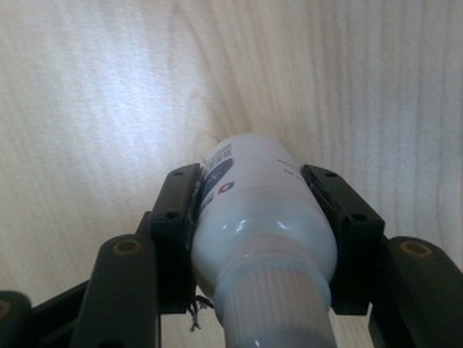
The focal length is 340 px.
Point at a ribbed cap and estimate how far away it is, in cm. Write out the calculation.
Pixel: (275, 320)
Edge pixels: (222, 316), (327, 316)
Apparent size = 327 - 222 = 105 px
Real size ≈ 1.8 cm
Depth = focal length × real size / apparent size = 340 × 1.8 / 105 = 5.8 cm
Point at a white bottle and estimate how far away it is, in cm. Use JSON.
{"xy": [264, 246], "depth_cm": 6.7}
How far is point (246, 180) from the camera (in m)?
0.080
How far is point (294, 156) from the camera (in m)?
0.137
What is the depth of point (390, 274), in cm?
6.8
